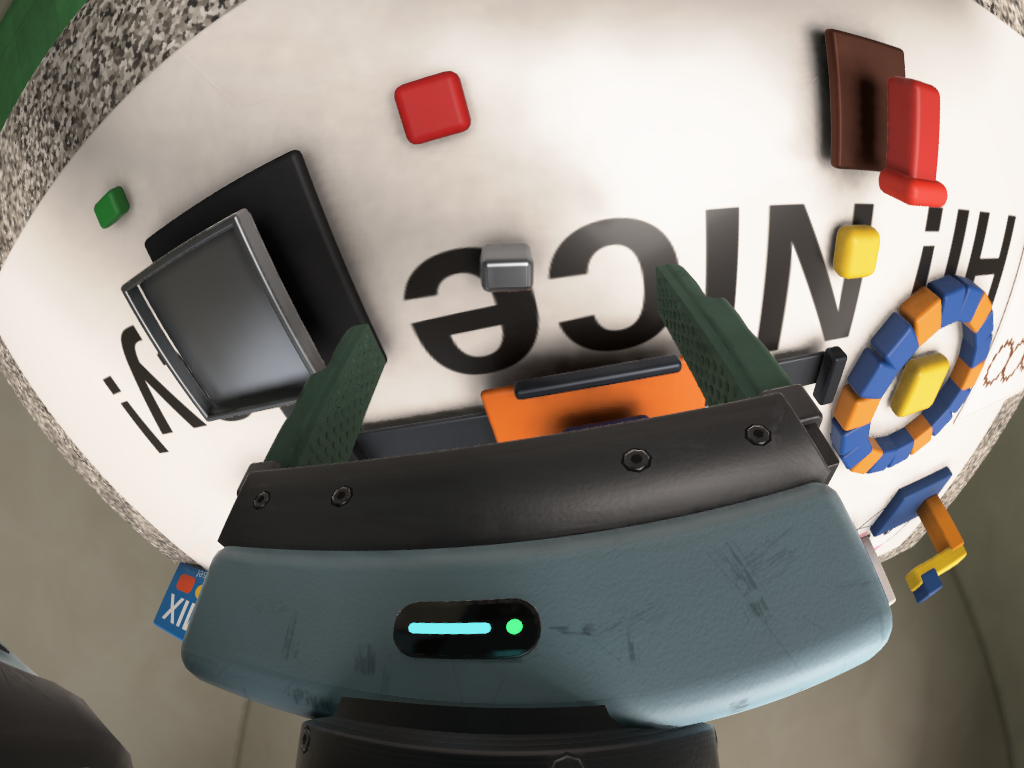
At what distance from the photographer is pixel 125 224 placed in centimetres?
16.8

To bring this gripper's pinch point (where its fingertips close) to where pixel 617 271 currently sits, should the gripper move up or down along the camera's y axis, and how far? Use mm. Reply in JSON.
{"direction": "up", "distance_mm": 34}

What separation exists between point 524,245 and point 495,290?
28 millimetres

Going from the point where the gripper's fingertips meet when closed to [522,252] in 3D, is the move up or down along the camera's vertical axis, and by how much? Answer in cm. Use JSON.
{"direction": "up", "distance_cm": 3.5}

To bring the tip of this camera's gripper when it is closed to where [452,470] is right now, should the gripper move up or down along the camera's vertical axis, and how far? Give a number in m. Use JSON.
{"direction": "down", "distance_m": 0.040}

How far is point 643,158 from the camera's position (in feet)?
0.549

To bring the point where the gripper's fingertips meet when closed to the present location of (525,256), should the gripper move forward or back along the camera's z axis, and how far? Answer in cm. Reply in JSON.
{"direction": "forward", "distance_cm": 2.9}

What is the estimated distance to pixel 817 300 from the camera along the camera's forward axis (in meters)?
0.210

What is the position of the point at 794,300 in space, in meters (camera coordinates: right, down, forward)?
(0.179, -0.053, 0.212)

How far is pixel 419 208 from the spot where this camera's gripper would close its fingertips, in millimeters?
83

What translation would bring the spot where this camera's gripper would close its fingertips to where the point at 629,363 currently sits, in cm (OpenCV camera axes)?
(6.1, 1.5, 5.5)

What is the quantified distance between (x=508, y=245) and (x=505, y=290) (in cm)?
2.4

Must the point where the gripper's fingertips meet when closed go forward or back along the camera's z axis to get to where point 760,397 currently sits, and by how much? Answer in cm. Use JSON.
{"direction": "back", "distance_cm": 8.8}

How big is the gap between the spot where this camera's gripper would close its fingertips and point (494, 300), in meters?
0.070

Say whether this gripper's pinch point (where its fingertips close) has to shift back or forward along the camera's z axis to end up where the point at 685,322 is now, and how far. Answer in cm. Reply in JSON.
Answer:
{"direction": "back", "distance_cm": 3.5}

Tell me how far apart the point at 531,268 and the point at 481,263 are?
0.023 meters

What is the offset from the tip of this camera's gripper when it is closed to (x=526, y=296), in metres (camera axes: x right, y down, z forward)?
(0.008, -0.021, 0.066)

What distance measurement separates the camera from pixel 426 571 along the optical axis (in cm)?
5.1

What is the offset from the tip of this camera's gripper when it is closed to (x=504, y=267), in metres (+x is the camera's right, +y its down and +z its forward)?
(-0.003, -0.027, 0.029)

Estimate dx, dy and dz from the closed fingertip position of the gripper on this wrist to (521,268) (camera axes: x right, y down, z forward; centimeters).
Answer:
(0.5, -2.7, 3.0)
